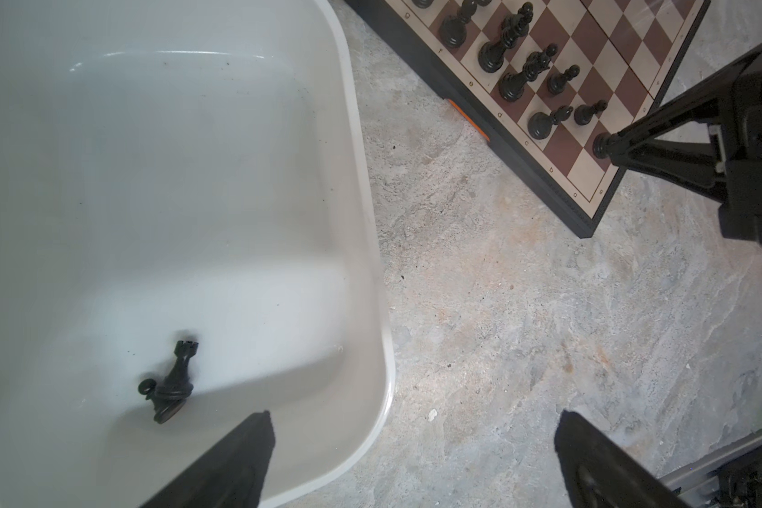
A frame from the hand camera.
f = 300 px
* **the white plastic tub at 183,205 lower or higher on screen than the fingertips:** Higher.
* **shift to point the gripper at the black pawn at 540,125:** 0.103 m to the right, 0.065 m up.
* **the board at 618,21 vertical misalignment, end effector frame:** 0.141 m up.
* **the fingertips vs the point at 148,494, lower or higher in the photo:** Higher.
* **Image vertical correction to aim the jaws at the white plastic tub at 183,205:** Up.
